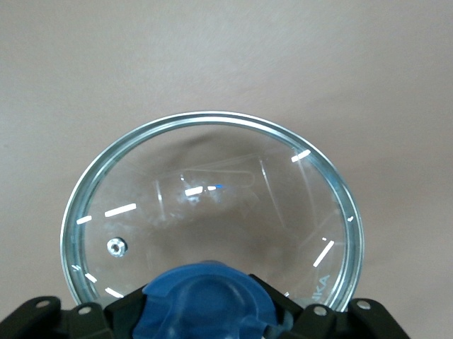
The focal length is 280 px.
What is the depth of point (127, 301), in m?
0.114
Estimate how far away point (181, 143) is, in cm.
24.1
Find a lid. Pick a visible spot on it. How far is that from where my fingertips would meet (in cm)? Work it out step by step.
Where the fingertips would meet: pixel (211, 276), depth ≈ 16.4 cm
Lid: pixel (225, 187), depth ≈ 24.8 cm
Ahead = object depth − fingertip depth = 24.8 − 16.4 = 8.4 cm
Right of the fingertips ≈ 0.7 cm
Down from the fingertips ≈ -4.9 cm
Straight-line distance = √(ahead² + right² + down²) = √(8.4² + 0.7² + (-4.9)²) = 9.7 cm
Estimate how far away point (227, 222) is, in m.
0.254
